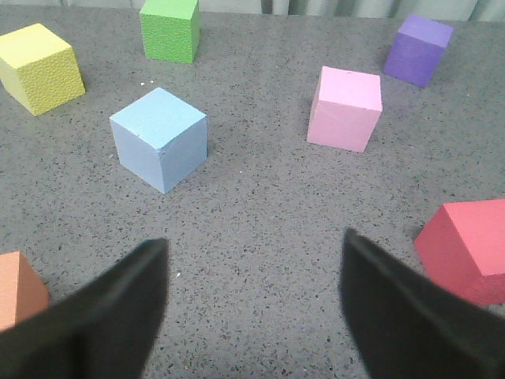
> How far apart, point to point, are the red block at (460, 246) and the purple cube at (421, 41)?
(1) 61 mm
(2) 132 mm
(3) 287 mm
(3)
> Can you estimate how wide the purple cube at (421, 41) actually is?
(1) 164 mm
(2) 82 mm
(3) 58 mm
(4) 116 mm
(3)
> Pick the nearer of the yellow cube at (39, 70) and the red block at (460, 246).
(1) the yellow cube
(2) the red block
(2)
